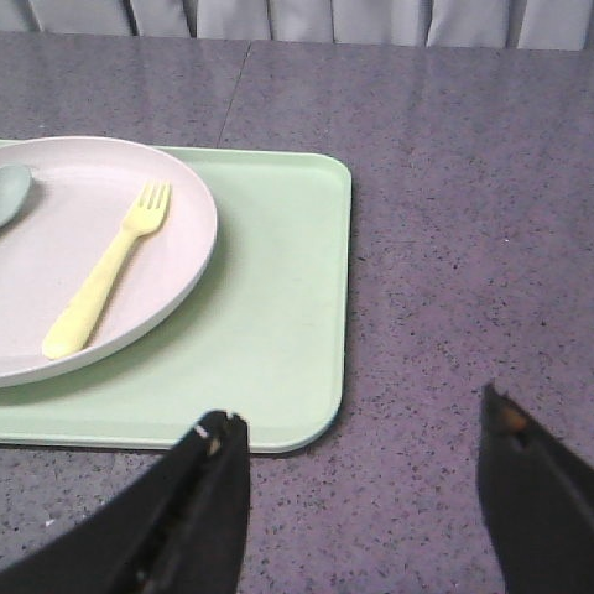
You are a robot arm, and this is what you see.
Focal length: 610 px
> In image terms, is the fork at column 69, row 333 left of the end effector?
Yep
> I need to center on the pale green spoon at column 0, row 197. Shift left or right?
Left
> By how much should the gripper move forward to bring its tips level with the pale green spoon at column 0, row 197?
318 millimetres
> How far in front of the tool tip does the fork at column 69, row 333 sit along the approach axis, ignoring sideways offset?
223 millimetres
